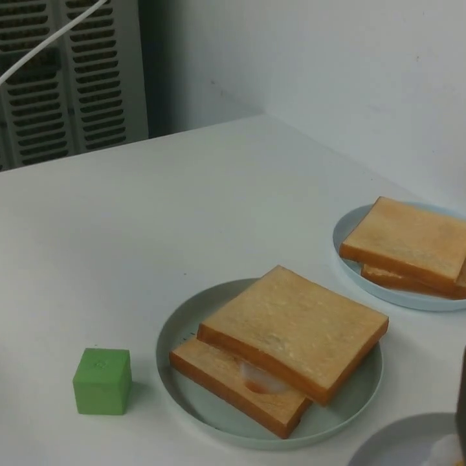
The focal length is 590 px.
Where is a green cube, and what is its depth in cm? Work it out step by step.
Position in the image: (103, 381)
Edge pixels: (102, 348), (102, 415)
Apparent size = 415 - 348 = 67 px
Physical size ≈ 4.9 cm
Depth = focal length × physical size / apparent size = 590 × 4.9 / 67 = 43.1 cm
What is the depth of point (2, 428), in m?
0.44
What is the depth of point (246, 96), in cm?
100.5
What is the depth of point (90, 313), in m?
0.55
